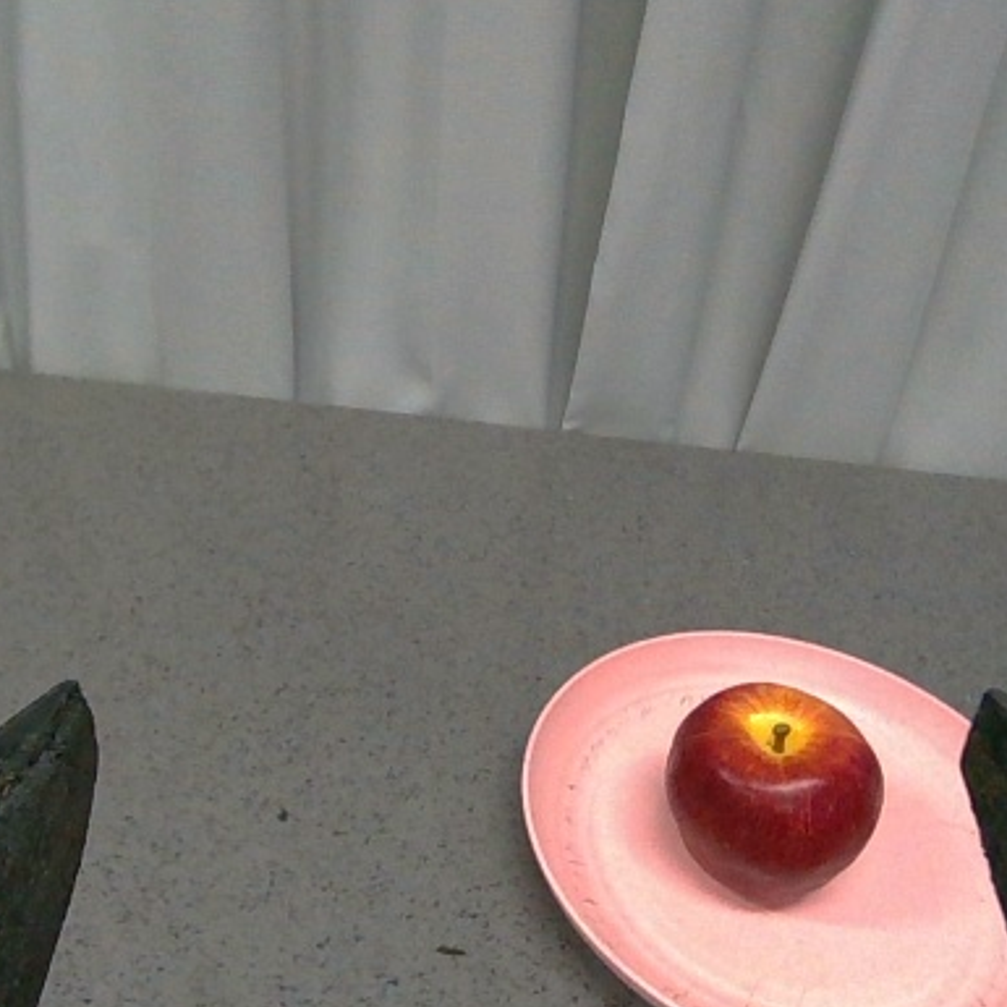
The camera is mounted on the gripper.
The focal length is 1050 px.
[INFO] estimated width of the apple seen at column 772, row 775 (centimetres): 8.0
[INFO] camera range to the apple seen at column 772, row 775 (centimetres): 38.9
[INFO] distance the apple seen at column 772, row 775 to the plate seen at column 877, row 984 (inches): 3.6
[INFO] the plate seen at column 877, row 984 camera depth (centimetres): 39.5
